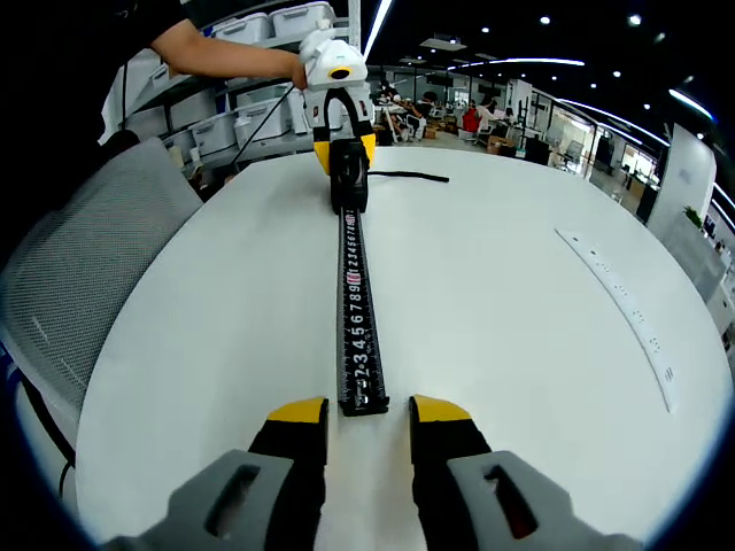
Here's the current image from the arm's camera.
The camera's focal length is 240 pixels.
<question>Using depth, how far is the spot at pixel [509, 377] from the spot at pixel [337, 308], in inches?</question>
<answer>About 5 in apart.</answer>
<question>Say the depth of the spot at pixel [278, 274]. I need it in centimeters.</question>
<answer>Estimated at 21 cm.</answer>
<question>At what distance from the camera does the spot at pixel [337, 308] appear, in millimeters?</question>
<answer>It's about 175 mm away.</answer>
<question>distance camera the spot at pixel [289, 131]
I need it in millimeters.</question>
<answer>Somewhere near 1186 mm.</answer>
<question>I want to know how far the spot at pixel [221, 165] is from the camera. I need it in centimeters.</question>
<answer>Its depth is about 97 cm.</answer>
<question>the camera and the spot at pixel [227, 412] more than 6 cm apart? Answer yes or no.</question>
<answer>yes</answer>
